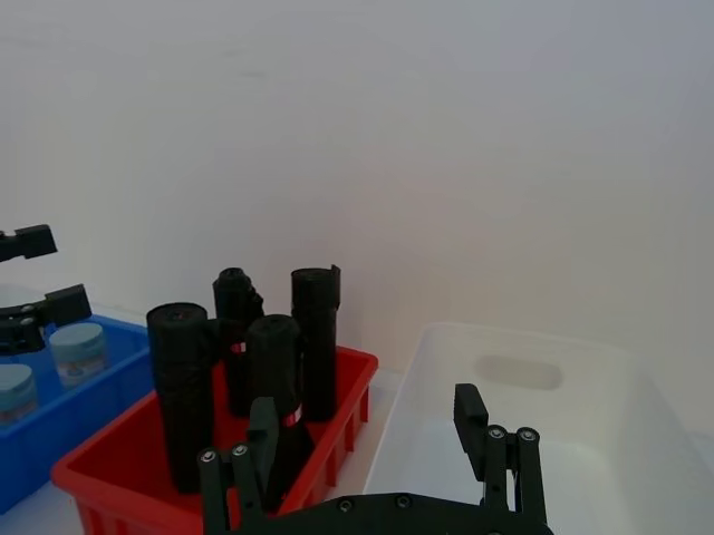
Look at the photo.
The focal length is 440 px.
Find the distance between pixel (466, 100) and the camera. I need it in cm. No need to be exact. Just the number. 44
Quick one: pixel (595, 487) or pixel (161, 215), which is farther out from the camera? pixel (161, 215)
70 centimeters — is pixel (629, 225) closer than that to the camera? yes
How far into the scene is pixel (347, 359), counting from the camera? I need it in cm. No need to be exact. Just the number. 47
How much distance lies between pixel (161, 215) and pixel (440, 166), point to point? I need it in cm. No need to be exact. Just the number. 39
Can you tell if pixel (440, 166) is more than 26 centimeters away from the camera? yes
Estimate depth: pixel (68, 357). I need it in cm. No need to be exact. Just the number. 45
